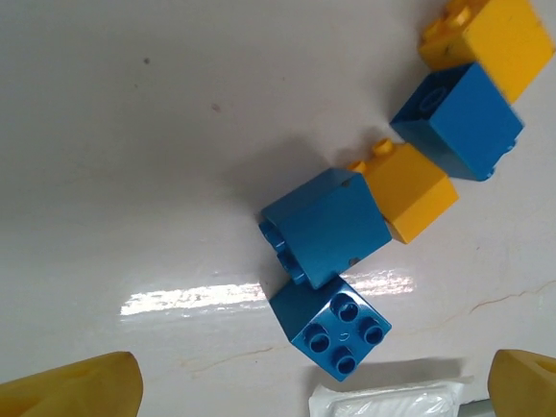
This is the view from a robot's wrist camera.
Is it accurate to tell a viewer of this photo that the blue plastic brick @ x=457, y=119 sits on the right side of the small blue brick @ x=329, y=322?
Yes.

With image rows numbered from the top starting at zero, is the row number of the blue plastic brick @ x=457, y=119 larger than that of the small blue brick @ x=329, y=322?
No.

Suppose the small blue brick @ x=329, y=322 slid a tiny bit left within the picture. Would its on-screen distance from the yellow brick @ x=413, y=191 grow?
Yes.

